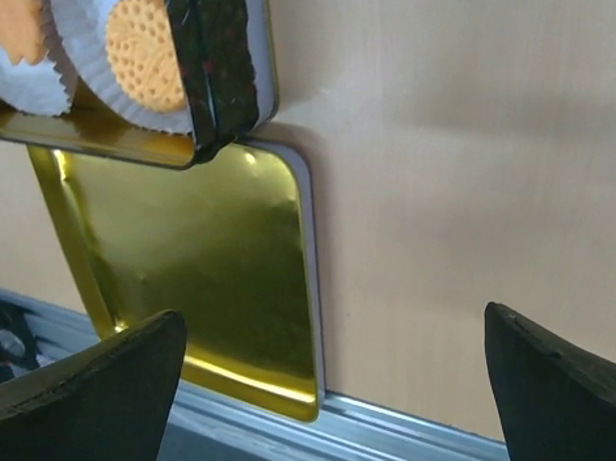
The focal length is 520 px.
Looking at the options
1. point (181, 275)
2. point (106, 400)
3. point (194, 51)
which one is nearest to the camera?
point (106, 400)

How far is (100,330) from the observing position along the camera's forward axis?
0.37 meters

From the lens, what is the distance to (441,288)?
234 mm

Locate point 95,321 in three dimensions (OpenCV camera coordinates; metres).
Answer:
(-0.147, 0.063, 0.368)

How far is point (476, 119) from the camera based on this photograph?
0.19 metres

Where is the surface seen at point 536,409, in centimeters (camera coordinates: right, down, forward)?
(4.7, 3.7, 10.1)

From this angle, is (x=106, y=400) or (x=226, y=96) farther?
(x=226, y=96)

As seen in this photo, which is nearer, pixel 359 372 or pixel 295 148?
pixel 295 148

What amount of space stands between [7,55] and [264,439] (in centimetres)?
27.9

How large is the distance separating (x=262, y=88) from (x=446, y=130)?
75mm

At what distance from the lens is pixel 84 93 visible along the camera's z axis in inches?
10.29

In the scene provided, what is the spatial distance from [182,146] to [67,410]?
5.76 inches

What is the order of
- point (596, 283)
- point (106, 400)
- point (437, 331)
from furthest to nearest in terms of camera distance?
point (437, 331) → point (596, 283) → point (106, 400)

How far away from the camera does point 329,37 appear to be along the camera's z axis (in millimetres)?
202

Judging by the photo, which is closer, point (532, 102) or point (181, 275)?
point (532, 102)

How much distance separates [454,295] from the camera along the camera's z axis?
232 millimetres

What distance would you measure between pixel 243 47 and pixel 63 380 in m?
0.14

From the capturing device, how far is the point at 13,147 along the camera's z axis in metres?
0.33

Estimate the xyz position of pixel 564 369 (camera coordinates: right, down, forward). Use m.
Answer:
(0.046, 0.025, 0.089)

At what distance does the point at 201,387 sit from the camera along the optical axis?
1.185ft

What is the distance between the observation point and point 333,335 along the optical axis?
281mm

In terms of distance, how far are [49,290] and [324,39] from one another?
0.30 meters

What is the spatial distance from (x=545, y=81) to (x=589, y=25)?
0.02 meters
